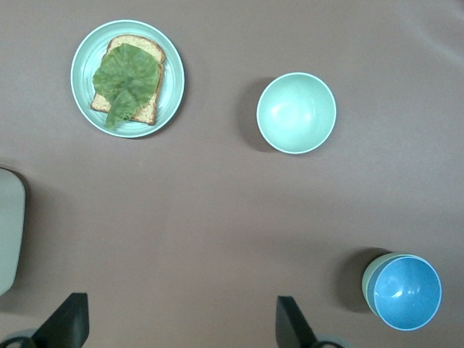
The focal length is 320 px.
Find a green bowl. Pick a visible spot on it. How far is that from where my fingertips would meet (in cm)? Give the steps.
Where the fingertips would meet: at (182, 313), depth ≈ 16.4 cm
Green bowl: at (296, 108), depth ≈ 57.9 cm
Forward = object depth − fingertip depth = 57.9 − 16.4 = 41.5 cm
Right of the fingertips ≈ 18.0 cm
Down from the fingertips ≈ -21.5 cm
Straight-line distance = √(forward² + right² + down²) = √(41.5² + 18.0² + (-21.5)²) = 50.1 cm
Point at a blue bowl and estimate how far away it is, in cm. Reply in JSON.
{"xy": [402, 287], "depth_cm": 61.9}
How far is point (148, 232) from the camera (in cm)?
62.2
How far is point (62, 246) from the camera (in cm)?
62.6
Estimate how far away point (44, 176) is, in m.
0.605
